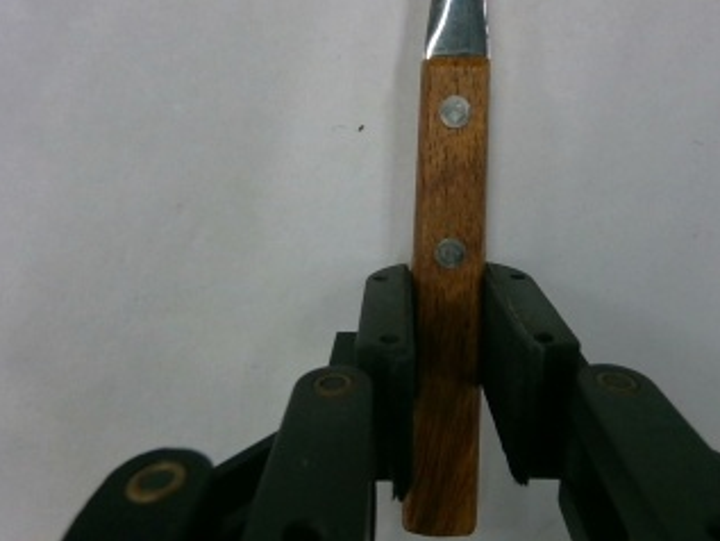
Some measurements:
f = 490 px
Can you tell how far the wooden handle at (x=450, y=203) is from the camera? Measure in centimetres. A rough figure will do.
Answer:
9 centimetres
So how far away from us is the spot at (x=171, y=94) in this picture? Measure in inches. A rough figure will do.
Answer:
4 inches
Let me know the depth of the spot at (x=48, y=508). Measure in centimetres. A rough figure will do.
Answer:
12 centimetres
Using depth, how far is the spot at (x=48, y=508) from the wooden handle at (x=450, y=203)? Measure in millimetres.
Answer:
115 millimetres
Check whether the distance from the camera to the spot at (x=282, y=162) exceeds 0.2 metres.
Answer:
Nope
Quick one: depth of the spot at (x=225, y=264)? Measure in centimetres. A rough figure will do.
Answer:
11 centimetres
